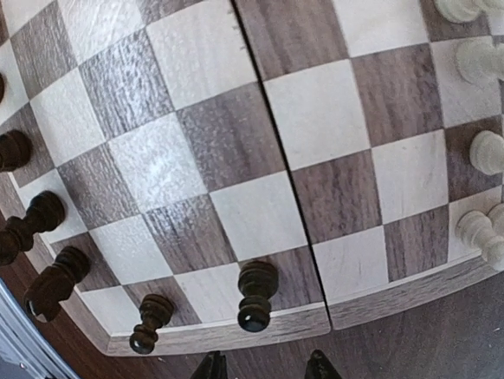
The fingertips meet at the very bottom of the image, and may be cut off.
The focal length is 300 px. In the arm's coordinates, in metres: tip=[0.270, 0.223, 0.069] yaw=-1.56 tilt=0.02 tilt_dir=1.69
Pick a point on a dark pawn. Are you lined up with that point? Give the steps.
Dark pawn: at (259, 282)
Spot straight below the gripper: (266, 300)
Error right in the image ≈ -0.002 m
Error up in the image ≈ 0.017 m
Image right, in the arm's axes = (cos(yaw), sin(yaw)) = (cos(-1.56), sin(-1.56)) = (0.011, -1.000)
Image up, in the arm's axes = (-sin(yaw), cos(yaw)) = (1.000, 0.011)
Move = error right · image right + error up · image up = -0.002 · (0.011, -1.000) + 0.017 · (1.000, 0.011) = (0.017, 0.002) m
New position = tip + move = (0.270, 0.223) + (0.017, 0.002) = (0.287, 0.225) m
Length of the move = √(0.017² + 0.002²) = 0.017 m
Lined up (within 0.02 m)? 0.017 < 0.02, so yes
